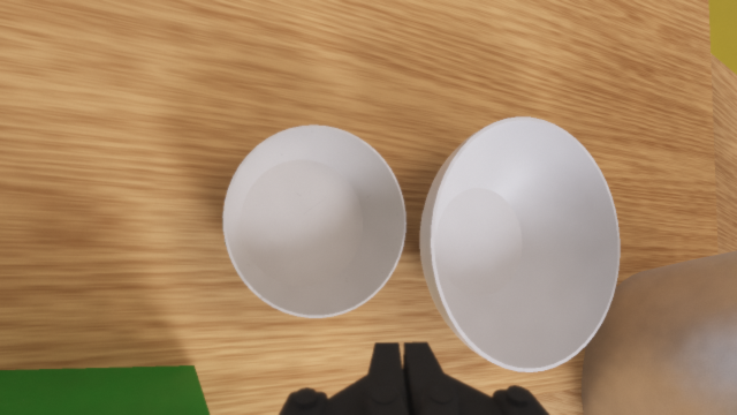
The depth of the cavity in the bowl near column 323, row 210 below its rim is 1.0 in.
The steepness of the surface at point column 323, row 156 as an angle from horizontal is 57°.
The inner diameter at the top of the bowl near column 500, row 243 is 5.1 in.
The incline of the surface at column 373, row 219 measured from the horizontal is 60°.
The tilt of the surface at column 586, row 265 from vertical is 28°.
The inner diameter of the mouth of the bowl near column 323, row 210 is 3.3 in.
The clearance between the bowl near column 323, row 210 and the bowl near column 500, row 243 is 0.3 in.
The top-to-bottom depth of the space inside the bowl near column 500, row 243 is 1.7 in.
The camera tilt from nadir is 26°.
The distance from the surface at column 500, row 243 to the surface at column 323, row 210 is 4.8 in.
